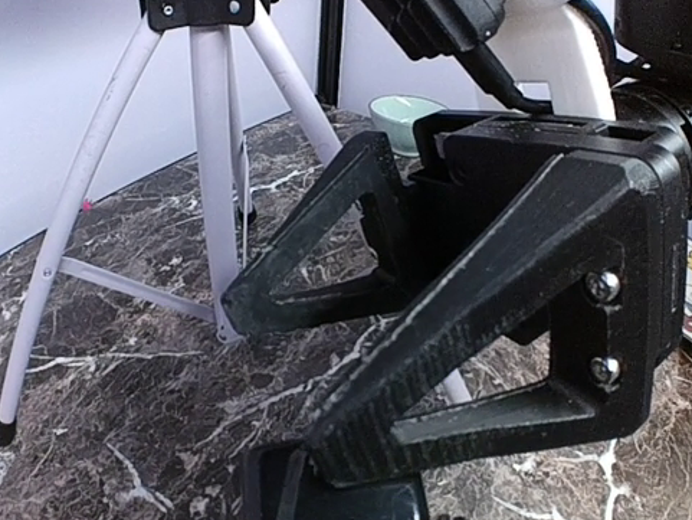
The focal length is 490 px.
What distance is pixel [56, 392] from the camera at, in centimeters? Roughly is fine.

That's 33 centimeters.

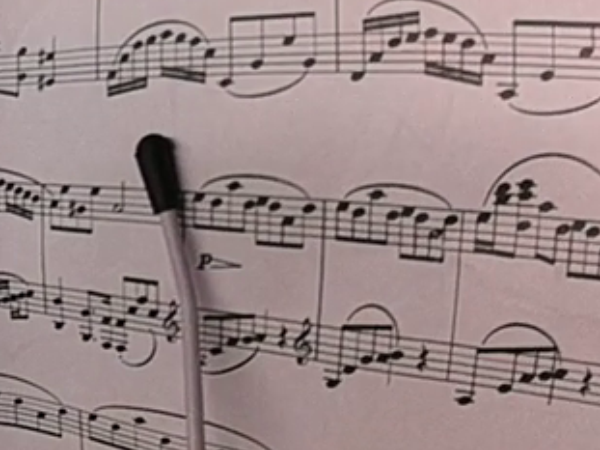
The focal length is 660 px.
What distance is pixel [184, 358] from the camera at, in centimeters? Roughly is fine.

That's 11 centimeters.

